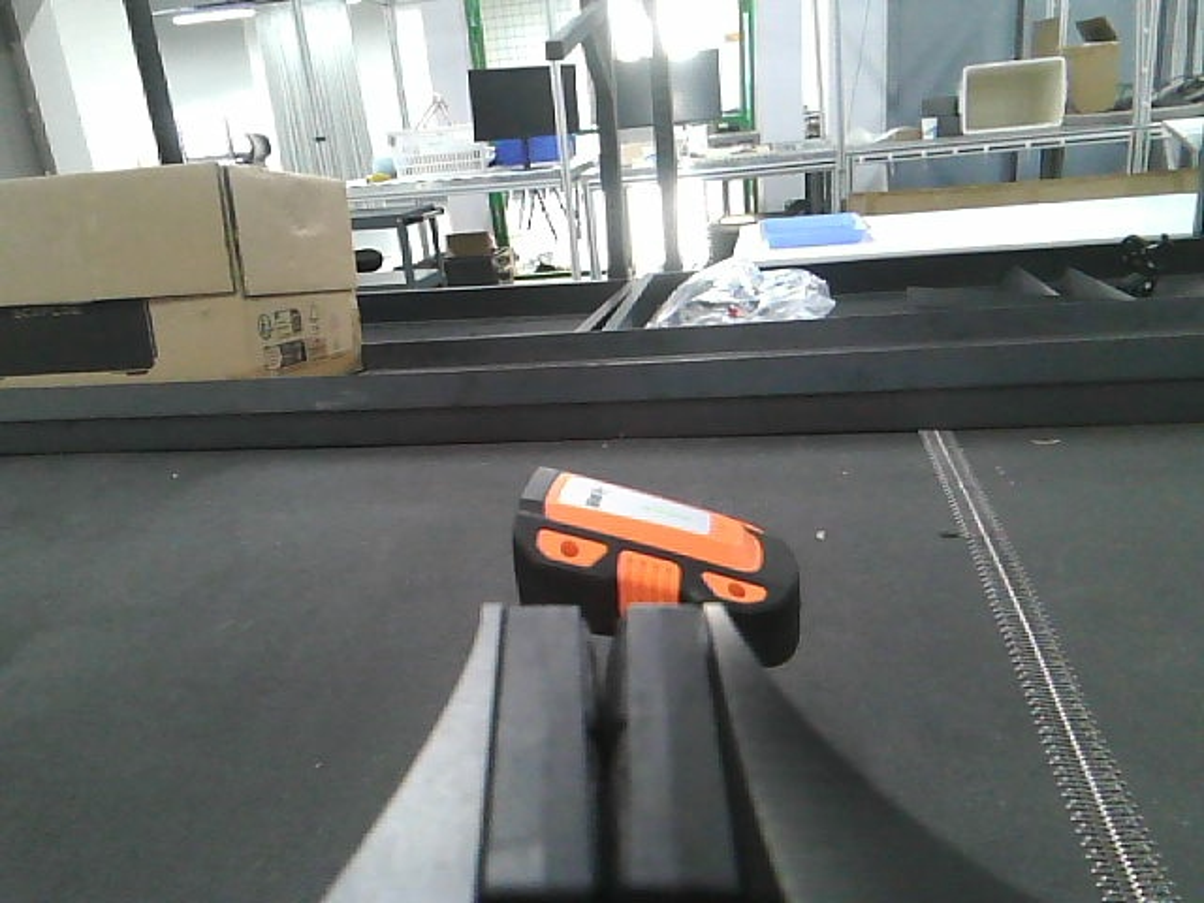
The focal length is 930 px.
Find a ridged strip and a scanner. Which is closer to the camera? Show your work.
Ridged strip: at (1024, 621), depth ~ 54.2 cm
Scanner: at (659, 554), depth ~ 31.6 cm
Depths: 31.6 < 54.2
Closer: scanner
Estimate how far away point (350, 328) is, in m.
1.19
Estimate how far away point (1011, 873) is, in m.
0.38
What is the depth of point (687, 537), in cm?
32.5
